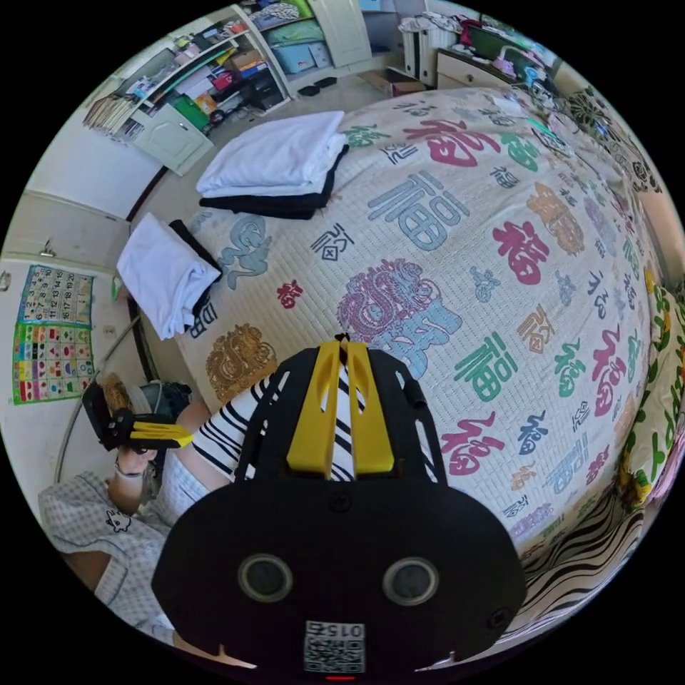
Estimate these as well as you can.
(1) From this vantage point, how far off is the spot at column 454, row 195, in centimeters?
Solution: 28.1 cm.
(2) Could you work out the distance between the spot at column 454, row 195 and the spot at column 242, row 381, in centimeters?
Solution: 55.9 cm.
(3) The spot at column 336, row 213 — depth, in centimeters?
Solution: 32.2 cm.
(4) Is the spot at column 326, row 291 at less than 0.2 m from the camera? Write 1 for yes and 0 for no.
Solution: 0
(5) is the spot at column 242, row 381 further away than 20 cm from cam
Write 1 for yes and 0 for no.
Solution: 1
